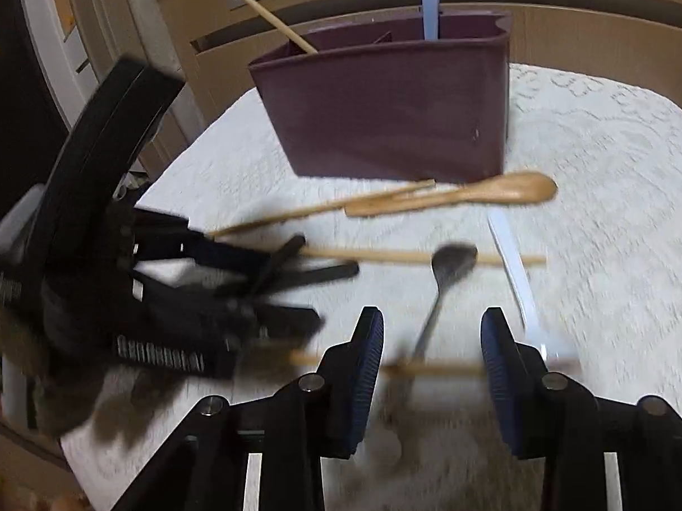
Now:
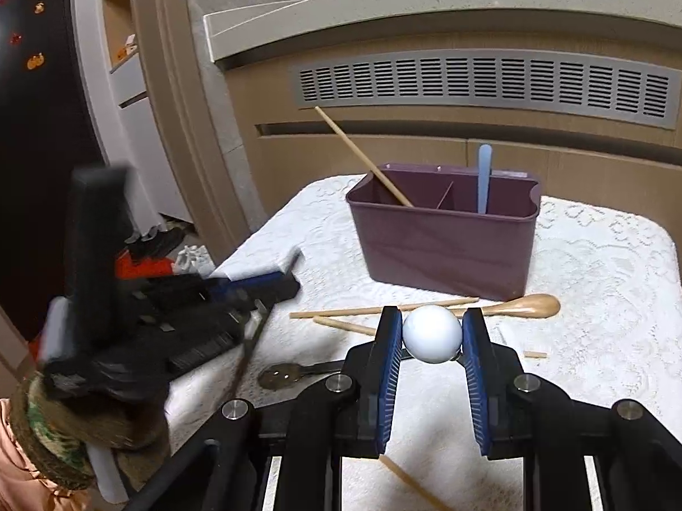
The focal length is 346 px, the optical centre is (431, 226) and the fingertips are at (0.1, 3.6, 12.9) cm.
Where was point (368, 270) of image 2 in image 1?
[291, 163]
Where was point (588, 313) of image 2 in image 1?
[598, 197]
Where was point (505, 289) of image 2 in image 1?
[475, 170]
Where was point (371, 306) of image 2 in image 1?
[294, 207]
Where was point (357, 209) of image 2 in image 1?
[261, 76]
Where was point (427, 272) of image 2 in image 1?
[365, 156]
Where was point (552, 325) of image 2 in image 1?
[546, 214]
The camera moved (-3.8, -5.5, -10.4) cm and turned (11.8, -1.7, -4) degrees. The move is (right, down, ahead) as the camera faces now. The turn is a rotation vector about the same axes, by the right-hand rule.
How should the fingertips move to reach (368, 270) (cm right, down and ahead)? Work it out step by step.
In image 1: (291, 163)
Lens distortion: too large to triangulate
Estimated depth ≈ 38.9 cm
Right of the camera = (x − centre x) × depth / focal length = (368 − 431) × 38.9 / 346 = -7.1 cm
Down from the camera = (y − centre y) × depth / focal length = (270 − 226) × 38.9 / 346 = 4.9 cm
Offset = (right, down, depth) − fingertips = (-7.1, 4.9, 38.9) − (0.1, 3.6, 12.9) = (-7.2, 1.3, 26.0) cm
Between the fingers? no
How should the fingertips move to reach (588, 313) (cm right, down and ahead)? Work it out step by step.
In image 1: (598, 197)
Lens distortion: too large to triangulate
Estimated depth ≈ 31.7 cm
Right of the camera ≈ 15.9 cm
Down from the camera ≈ 8.8 cm
Offset = (right, down, depth) − fingertips = (15.9, 8.8, 31.7) − (0.1, 3.6, 12.9) = (15.8, 5.2, 18.8) cm
Between the fingers? no
